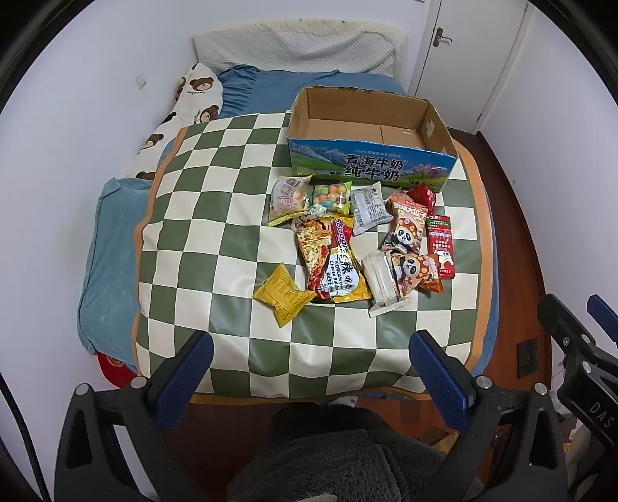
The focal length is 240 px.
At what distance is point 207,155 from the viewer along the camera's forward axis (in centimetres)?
51.8

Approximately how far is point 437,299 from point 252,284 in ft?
1.125

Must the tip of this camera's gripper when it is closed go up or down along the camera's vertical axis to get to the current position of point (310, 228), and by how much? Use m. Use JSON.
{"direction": "up", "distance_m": 0.093}

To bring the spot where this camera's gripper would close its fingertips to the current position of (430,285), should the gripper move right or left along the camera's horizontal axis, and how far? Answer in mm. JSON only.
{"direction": "right", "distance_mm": 202}

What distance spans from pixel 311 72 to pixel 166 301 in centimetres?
170.9

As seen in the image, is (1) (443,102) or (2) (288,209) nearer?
(2) (288,209)

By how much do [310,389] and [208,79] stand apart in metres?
1.687

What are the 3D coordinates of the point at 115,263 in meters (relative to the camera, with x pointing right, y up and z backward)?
(-0.748, -0.010, -0.683)

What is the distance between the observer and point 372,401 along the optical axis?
970 mm

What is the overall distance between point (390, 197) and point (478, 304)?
11.42 inches

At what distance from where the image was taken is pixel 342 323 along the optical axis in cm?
39.6

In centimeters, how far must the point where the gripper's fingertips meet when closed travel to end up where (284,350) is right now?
28.9

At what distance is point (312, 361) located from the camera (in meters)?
0.383

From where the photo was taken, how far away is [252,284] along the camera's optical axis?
42.2 centimetres

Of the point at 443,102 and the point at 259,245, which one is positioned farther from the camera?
the point at 443,102

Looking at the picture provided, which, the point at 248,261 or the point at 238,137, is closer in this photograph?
the point at 248,261

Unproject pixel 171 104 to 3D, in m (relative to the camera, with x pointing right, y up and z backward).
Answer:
(-0.872, 0.978, -1.049)

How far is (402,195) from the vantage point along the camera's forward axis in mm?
438

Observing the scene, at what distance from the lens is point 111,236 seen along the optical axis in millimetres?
691

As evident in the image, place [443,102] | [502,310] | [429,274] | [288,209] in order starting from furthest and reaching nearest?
[443,102]
[502,310]
[288,209]
[429,274]

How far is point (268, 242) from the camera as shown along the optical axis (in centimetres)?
44.3

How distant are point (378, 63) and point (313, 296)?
69.09 inches

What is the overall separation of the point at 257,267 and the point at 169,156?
45.4cm

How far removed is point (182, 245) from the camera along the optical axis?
42.3cm

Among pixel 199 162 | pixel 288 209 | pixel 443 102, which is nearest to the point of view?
pixel 288 209

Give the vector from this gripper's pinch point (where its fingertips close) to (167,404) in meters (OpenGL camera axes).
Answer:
(-0.055, -0.020, 0.065)

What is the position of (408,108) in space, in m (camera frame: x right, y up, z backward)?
(0.253, 0.395, -0.485)
